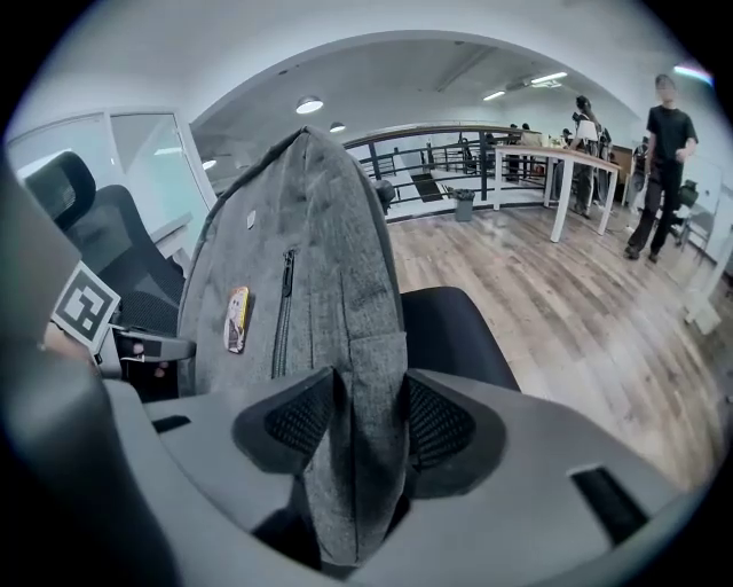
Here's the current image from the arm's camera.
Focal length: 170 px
pixel (514, 300) vs pixel (356, 250) farther: Pixel (514, 300).
camera distance difference pixel (408, 302) vs the backpack at (352, 424): 7.0 inches.
farther of pixel (231, 372) and pixel (343, 280): Pixel (231, 372).
